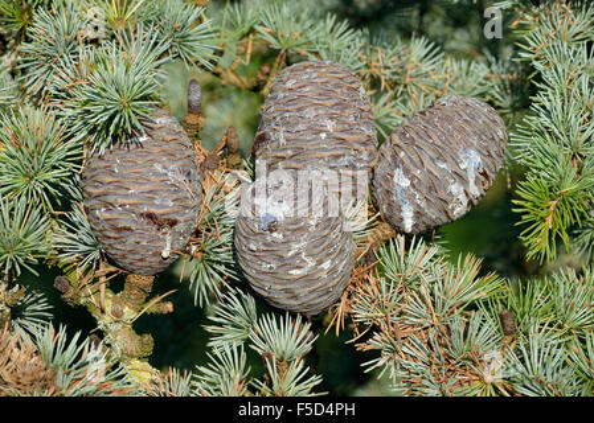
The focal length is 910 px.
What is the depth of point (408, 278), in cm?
47.6
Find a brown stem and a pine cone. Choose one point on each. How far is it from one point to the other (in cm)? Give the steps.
Brown stem: pixel (233, 150), depth: about 49.4 cm
Pine cone: pixel (144, 197), depth: about 45.2 cm
Gap across the image: about 4.9 cm
Depth gap = 49.4 - 45.2 = 4.2 cm
Straight-line distance = sqrt(gap across the image^2 + depth gap^2) = sqrt(4.9^2 + 4.2^2) = 6.5 cm
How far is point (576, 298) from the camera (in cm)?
46.2
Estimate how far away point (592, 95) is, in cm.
48.2
